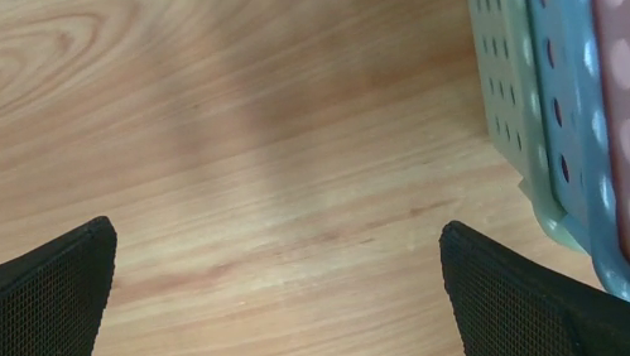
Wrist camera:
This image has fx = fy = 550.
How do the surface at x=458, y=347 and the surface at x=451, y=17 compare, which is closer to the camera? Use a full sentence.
For the surface at x=458, y=347 versus the surface at x=451, y=17, closer to the camera is the surface at x=451, y=17.

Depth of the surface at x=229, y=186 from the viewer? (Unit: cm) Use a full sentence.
Relative to the camera, the surface at x=229, y=186 sits at a depth of 24.3 centimeters.

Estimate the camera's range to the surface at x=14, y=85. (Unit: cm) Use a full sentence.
From the look of it, the surface at x=14, y=85 is 23.6 centimeters from the camera.

